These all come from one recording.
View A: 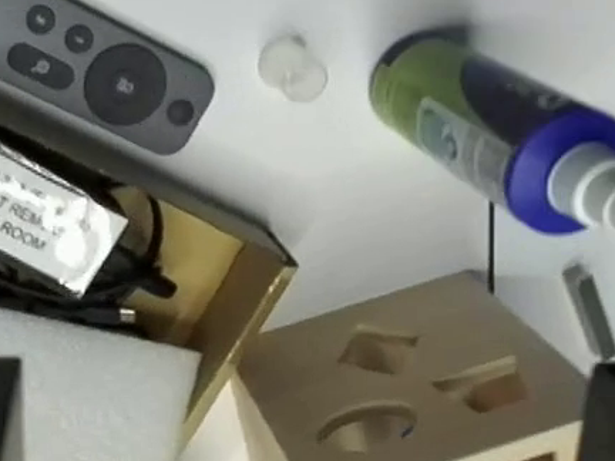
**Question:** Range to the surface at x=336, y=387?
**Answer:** Roughly 517 mm.

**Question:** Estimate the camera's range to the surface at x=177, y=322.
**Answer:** Its depth is about 545 mm.

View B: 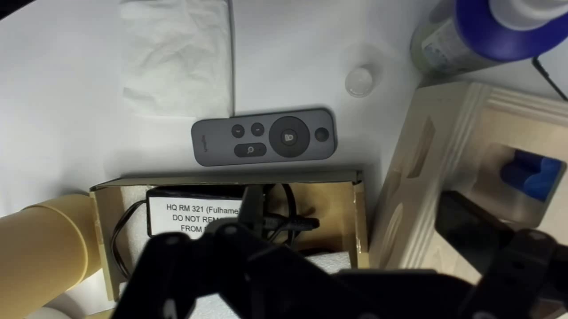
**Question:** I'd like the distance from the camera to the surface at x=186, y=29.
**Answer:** About 305 mm.

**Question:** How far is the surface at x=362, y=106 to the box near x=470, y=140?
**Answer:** I get 141 mm.

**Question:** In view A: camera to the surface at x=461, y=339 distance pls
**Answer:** The depth is 541 mm.

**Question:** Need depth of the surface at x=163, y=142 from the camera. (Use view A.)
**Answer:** I'd estimate 500 mm.

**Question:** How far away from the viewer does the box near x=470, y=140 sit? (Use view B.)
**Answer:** Depth: 157 mm.

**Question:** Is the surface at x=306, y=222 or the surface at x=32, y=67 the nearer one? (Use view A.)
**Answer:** Going with the surface at x=32, y=67.

